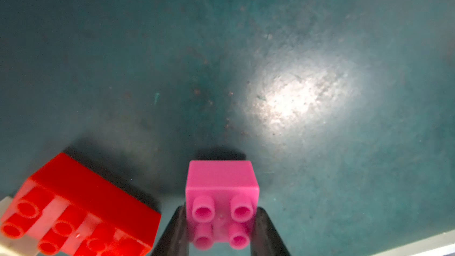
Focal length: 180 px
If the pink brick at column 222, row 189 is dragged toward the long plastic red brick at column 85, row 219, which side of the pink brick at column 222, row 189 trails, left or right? right
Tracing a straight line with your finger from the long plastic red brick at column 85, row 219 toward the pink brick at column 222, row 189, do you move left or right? right
